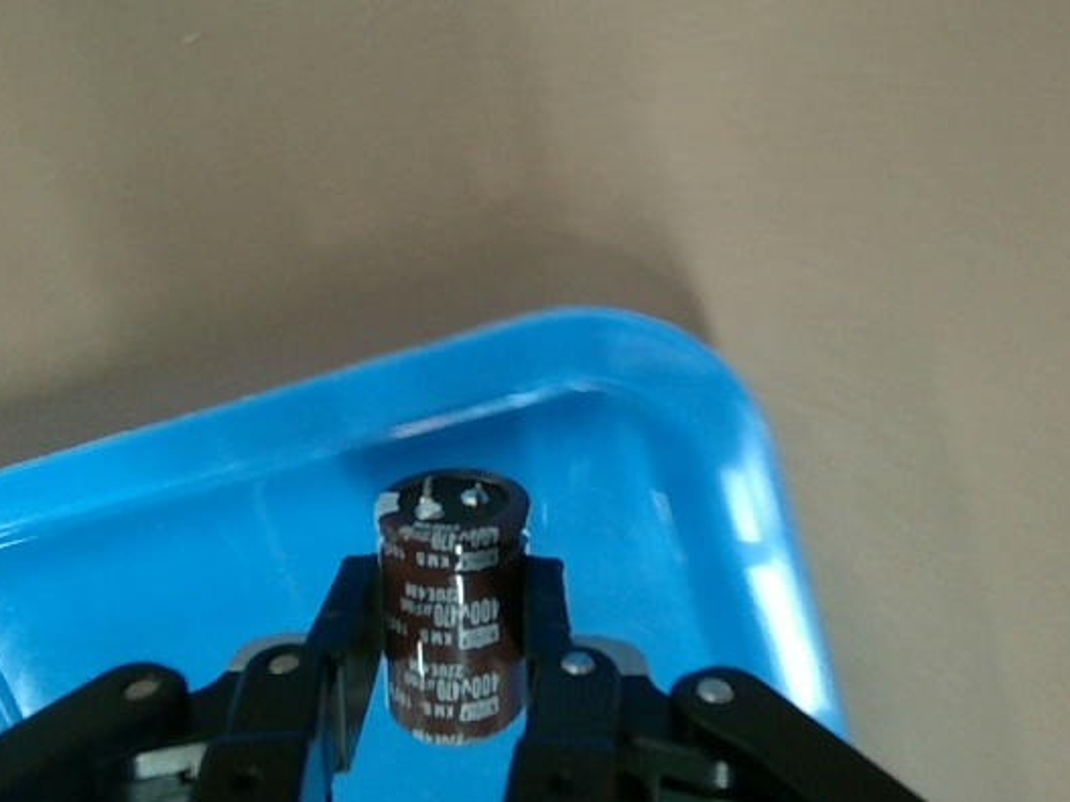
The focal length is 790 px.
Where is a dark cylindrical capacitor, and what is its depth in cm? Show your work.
Position in the image: (447, 606)
Edges: (453, 472), (453, 744)
Size in pixels = 744 − 472 = 272 px
Physical size ≈ 5.2 cm
Distance from the camera = focal length × physical size / size in pixels = 790 × 5.2 / 272 = 15.1 cm
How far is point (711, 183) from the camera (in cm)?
17.1
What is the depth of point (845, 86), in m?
0.163
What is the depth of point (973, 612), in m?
0.185
